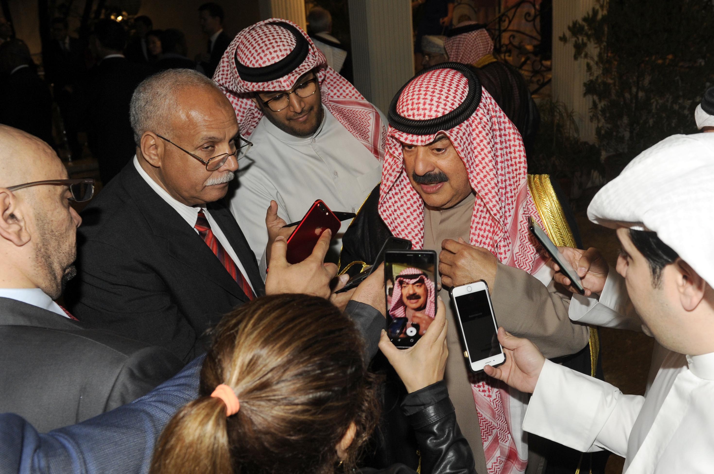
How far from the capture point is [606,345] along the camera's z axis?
15.0 ft

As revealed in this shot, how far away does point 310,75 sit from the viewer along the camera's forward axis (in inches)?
129

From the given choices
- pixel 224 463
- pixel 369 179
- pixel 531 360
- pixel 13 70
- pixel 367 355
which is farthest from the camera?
pixel 13 70

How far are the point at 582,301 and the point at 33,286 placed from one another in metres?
1.85

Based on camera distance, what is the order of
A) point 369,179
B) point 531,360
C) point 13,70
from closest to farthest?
point 531,360 < point 369,179 < point 13,70

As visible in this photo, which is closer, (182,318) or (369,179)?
(182,318)

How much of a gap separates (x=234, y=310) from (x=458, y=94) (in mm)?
1435

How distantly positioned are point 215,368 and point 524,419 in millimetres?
1214

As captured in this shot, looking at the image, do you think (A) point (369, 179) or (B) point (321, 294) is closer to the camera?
(B) point (321, 294)

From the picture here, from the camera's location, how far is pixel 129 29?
12.7 meters

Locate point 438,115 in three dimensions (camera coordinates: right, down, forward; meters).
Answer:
(0.32, -0.48, 2.25)

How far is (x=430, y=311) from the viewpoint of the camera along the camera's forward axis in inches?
78.4

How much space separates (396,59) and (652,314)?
4.90 meters

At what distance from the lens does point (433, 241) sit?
2506 millimetres

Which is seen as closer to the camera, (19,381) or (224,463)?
(224,463)

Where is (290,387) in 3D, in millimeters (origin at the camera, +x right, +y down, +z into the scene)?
(-128, 290, 1092)

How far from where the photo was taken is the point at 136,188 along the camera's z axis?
2334mm

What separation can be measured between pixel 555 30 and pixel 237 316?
289 inches

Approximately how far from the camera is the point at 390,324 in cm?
190

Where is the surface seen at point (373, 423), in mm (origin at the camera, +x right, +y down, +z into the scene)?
(38, 443, 1351)

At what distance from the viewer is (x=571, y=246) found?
232 centimetres

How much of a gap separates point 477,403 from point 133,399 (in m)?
1.43

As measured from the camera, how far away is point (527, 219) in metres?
2.31
